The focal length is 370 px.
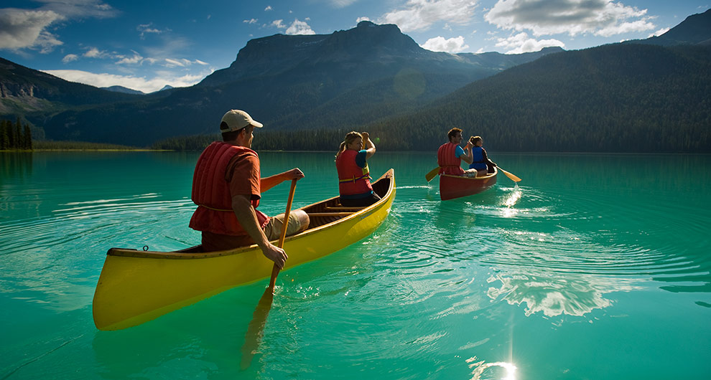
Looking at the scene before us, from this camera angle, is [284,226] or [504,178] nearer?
[284,226]

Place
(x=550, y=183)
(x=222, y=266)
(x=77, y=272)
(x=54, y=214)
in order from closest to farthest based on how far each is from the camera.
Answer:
(x=222, y=266) → (x=77, y=272) → (x=54, y=214) → (x=550, y=183)

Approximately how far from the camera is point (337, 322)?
428 cm

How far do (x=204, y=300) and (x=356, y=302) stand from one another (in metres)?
1.94

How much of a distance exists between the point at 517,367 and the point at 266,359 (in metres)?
2.37

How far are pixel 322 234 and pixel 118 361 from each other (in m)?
3.30

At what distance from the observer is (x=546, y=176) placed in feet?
79.3

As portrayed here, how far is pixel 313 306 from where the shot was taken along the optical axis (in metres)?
4.70

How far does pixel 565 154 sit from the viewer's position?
72938 millimetres

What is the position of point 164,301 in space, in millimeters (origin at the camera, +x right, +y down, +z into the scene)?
(-2158, 1259, 4145)

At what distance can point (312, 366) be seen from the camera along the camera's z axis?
135 inches

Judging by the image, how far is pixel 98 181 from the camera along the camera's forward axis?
2030 centimetres

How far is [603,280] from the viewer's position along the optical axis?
5418mm

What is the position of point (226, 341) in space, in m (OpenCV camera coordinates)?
(-1.35, 1.59, 3.85)

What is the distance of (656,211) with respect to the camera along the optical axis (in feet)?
36.9

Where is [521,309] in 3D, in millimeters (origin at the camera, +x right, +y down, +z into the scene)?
(2074, 1498, 4605)

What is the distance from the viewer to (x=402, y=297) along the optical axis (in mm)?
4945

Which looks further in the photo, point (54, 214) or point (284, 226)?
point (54, 214)

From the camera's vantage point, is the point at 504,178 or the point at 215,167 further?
the point at 504,178

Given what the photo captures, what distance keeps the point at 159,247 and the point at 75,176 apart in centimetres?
2086

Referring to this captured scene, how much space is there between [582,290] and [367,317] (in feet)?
10.1

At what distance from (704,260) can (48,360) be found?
9480mm

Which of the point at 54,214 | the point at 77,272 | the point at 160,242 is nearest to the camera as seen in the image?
the point at 77,272
